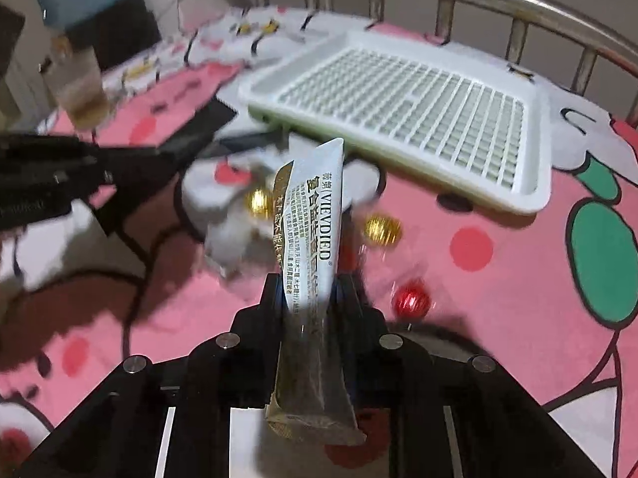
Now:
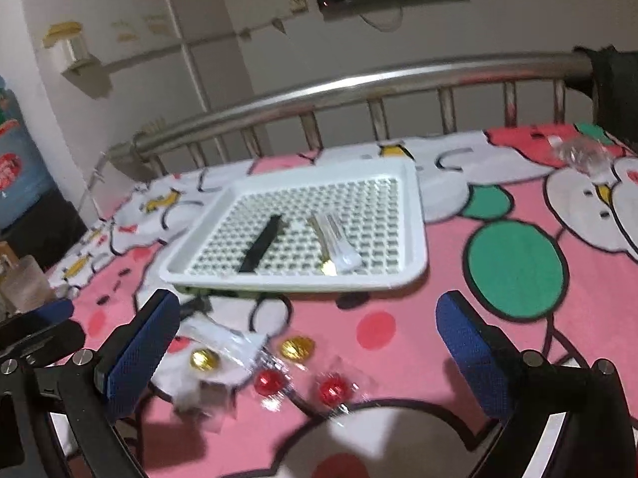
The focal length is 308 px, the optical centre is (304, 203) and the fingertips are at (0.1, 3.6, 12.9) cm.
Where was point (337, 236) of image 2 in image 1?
[453, 128]
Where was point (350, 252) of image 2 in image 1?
[464, 150]
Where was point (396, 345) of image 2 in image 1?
[488, 277]
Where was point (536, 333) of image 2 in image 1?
[602, 339]
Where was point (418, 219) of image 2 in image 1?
[547, 153]
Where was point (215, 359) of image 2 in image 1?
[277, 207]
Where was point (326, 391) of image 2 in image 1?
[403, 297]
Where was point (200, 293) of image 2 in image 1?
[281, 126]
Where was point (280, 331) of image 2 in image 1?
[366, 200]
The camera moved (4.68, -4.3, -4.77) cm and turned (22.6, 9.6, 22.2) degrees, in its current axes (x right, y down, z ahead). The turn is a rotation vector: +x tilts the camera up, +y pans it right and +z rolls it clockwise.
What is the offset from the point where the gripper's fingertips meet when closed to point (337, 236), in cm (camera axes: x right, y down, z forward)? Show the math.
Same point in image 1: (453, 128)
Lens distortion: too large to triangulate
Depth by eye ~ 34.4 cm
Right of the camera = (x - centre x) * depth / focal length = (337 - 304) * 34.4 / 308 = 3.7 cm
Down from the camera = (y - centre y) * depth / focal length = (236 - 203) * 34.4 / 308 = 3.7 cm
From the fingertips = (right, down, depth) - fingertips = (3.7, 3.7, 34.4) - (0.1, 3.6, 12.9) = (3.6, 0.1, 21.5) cm
Between the fingers? no
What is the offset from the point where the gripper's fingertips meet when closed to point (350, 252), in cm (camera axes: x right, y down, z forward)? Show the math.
Same point in image 1: (464, 150)
Lens distortion: too large to triangulate
Depth by eye ~ 31.2 cm
Right of the camera = (x - centre x) * depth / focal length = (350 - 304) * 31.2 / 308 = 4.7 cm
Down from the camera = (y - centre y) * depth / focal length = (252 - 203) * 31.2 / 308 = 5.0 cm
From the fingertips = (right, down, depth) - fingertips = (4.7, 5.0, 31.2) - (0.1, 3.6, 12.9) = (4.6, 1.4, 18.3) cm
Between the fingers? no
